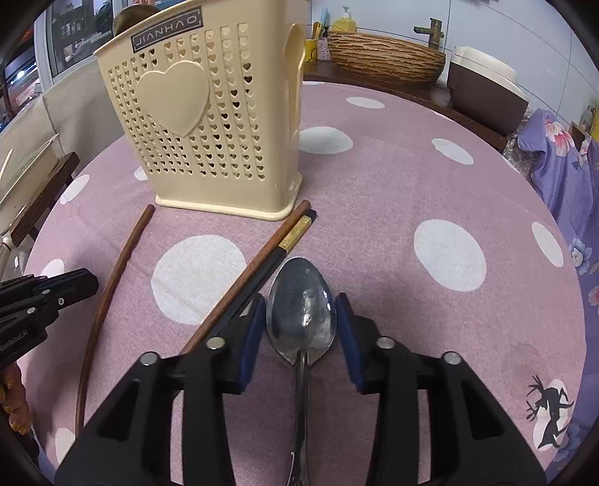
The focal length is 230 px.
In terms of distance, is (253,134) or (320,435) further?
(253,134)

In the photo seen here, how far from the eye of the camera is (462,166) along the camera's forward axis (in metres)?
0.232

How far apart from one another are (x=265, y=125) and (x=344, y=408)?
0.503 feet

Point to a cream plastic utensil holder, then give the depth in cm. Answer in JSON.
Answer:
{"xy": [195, 123], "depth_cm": 11.4}

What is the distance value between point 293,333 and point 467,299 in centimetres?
12.1

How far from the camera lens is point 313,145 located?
24.1 cm

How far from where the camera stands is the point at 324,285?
0.120 m

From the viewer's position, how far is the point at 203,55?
0.078 m

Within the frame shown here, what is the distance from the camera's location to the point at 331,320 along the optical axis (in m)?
0.112

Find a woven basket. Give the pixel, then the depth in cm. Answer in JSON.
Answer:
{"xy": [386, 56], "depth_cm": 41.4}

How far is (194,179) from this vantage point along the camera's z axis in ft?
0.507

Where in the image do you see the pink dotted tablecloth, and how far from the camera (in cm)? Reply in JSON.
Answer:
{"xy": [412, 187], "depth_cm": 19.8}

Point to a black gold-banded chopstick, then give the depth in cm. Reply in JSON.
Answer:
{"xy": [262, 269], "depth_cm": 14.0}

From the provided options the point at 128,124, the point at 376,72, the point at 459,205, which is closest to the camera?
the point at 128,124

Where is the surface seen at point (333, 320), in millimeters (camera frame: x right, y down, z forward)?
(17, 41, 113)

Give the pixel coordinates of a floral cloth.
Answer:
(562, 180)

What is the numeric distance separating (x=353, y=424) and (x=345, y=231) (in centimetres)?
12.6

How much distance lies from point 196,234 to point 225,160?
62mm

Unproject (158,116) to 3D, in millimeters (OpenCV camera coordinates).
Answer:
(-90, -80, 110)

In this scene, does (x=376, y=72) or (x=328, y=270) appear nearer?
(x=328, y=270)

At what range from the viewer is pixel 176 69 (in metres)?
0.084

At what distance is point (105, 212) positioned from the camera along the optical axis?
183mm

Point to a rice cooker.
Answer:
(483, 86)
